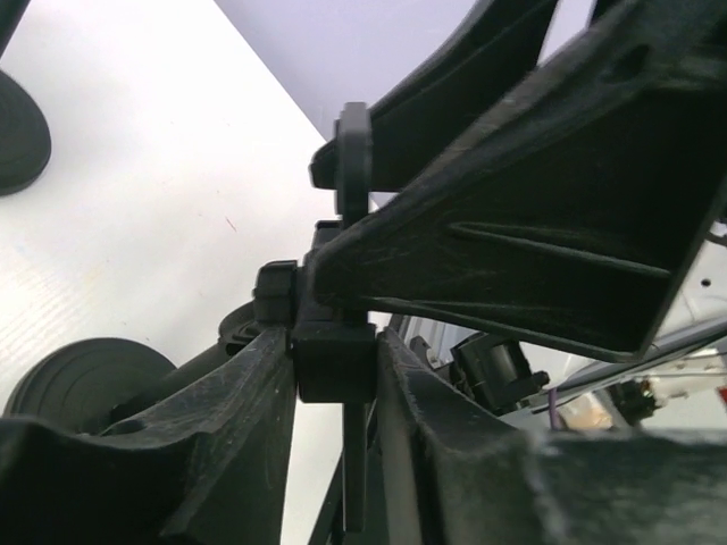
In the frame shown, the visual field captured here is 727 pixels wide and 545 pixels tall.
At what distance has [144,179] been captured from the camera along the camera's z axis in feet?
1.34

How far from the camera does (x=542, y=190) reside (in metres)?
0.10

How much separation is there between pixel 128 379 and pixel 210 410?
253 mm

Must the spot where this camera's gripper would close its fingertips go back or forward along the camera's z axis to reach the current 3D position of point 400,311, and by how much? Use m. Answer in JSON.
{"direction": "back", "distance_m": 0.030}

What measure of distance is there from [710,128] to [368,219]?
6.8 centimetres

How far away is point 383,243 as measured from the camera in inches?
4.44

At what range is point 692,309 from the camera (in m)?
0.41

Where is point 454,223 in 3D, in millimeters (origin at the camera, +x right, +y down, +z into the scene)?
(20, -11, 109)

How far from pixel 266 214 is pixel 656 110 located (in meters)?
0.45

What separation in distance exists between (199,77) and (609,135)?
537 millimetres

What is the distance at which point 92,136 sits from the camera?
0.38 meters

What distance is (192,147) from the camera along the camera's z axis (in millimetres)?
476

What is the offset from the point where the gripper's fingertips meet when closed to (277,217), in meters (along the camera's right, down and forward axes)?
(-0.084, -0.078, 0.383)

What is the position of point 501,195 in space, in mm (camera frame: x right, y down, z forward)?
(29, -16, 106)

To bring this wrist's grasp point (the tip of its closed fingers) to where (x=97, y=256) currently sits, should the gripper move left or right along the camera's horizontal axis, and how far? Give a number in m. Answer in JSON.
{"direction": "left", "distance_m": 0.177}

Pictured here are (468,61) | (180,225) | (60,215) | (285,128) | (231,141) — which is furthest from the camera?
(285,128)

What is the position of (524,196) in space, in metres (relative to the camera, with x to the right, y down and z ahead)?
(0.034, -0.016, 0.105)

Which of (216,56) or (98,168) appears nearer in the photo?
(98,168)

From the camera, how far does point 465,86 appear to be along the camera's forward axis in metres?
0.18

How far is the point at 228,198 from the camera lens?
0.48 meters

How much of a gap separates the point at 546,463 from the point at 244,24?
2.590 ft

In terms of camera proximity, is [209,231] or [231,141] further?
[231,141]

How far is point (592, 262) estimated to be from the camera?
11.0cm

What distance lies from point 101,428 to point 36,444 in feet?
0.92

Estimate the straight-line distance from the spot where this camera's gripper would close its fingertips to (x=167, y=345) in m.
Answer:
0.24

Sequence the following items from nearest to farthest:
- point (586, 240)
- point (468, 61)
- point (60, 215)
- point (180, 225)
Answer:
point (586, 240), point (468, 61), point (60, 215), point (180, 225)

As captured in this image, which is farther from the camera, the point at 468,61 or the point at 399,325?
the point at 399,325
